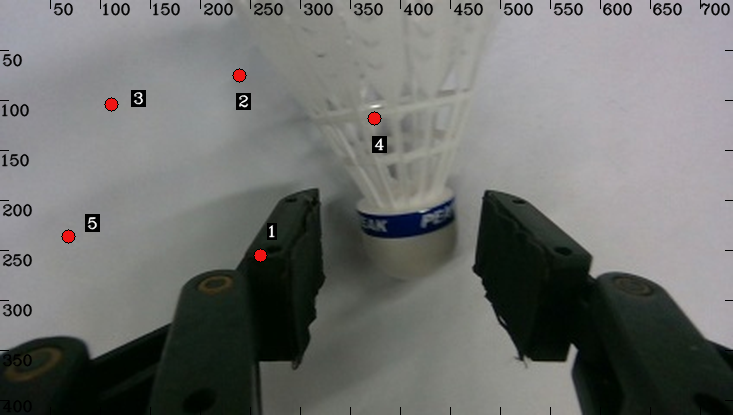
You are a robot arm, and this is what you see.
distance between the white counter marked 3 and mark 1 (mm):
74
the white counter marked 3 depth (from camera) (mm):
104
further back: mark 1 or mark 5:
mark 5
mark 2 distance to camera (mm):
107
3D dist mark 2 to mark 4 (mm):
53
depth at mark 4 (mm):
76
